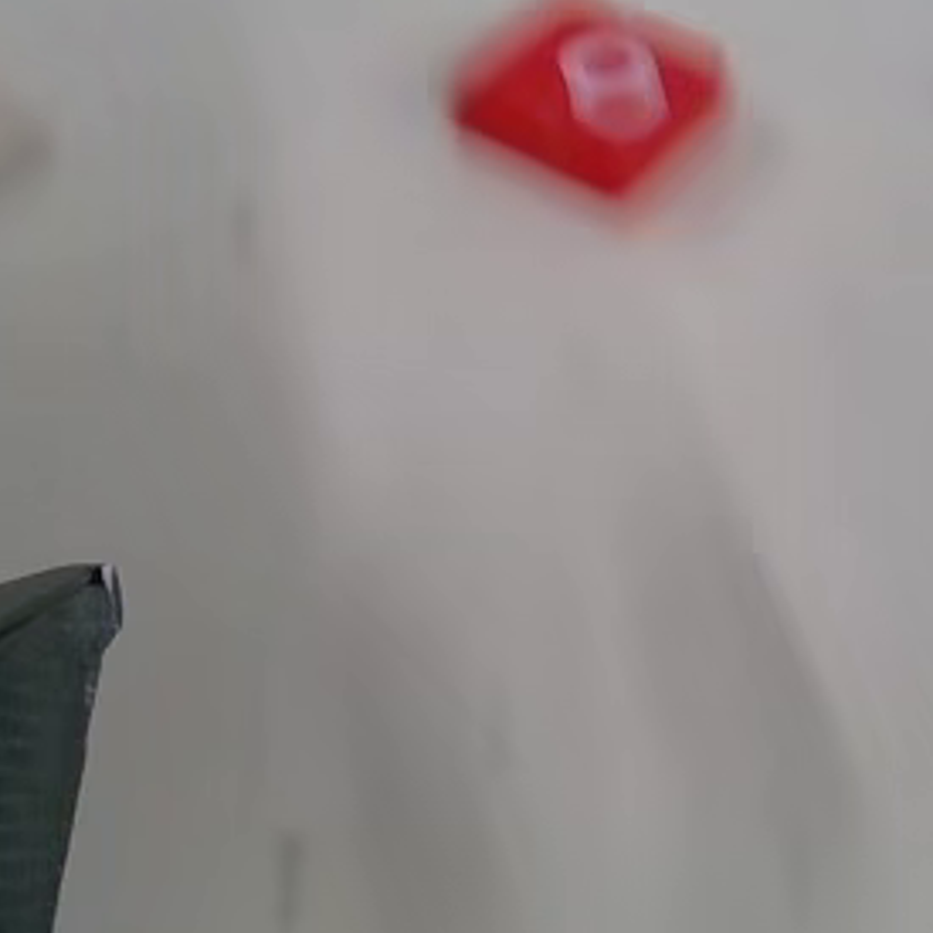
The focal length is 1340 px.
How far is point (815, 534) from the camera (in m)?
0.17
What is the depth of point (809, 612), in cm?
15.9
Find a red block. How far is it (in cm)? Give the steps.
Location: (598, 93)
Endpoints: (487, 42), (698, 136)
Apparent span = sqrt((698 - 487)^2 + (136 - 42)^2) = 231 px
True span ≈ 3.7 cm
Depth = focal length * true span / apparent span = 1340 * 3.7 / 231 = 21.5 cm
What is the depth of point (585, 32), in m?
0.21
